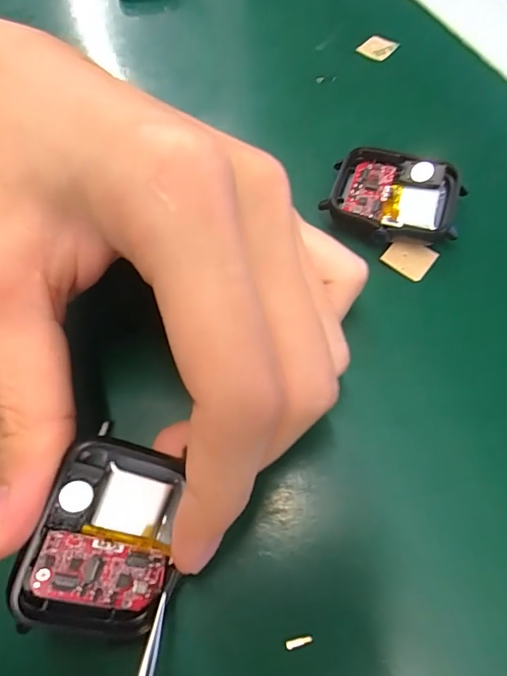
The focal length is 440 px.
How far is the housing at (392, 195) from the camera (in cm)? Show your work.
Opposite edges: (318, 203), (456, 233)
Real span: about 5.2 cm
Span in the image = sqrt((456 - 318)^2 + (233 - 203)^2) = 141 px
Distance = focal length * real span / span in the image = 440 * 5.2 / 141 = 16.2 cm
